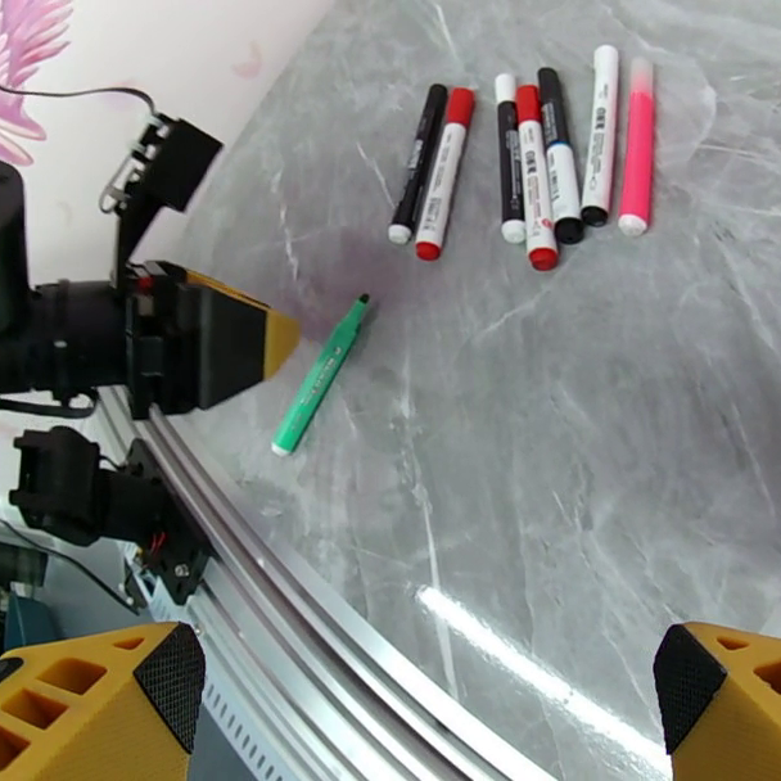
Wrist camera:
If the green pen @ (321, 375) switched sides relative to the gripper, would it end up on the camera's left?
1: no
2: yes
1
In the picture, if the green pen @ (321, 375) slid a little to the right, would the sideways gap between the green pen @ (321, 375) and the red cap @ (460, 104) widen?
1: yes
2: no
2
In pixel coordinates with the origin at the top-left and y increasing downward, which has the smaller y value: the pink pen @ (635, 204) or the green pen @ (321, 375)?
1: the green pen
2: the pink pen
2
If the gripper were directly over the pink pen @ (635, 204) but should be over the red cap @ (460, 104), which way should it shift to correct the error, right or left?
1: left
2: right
1
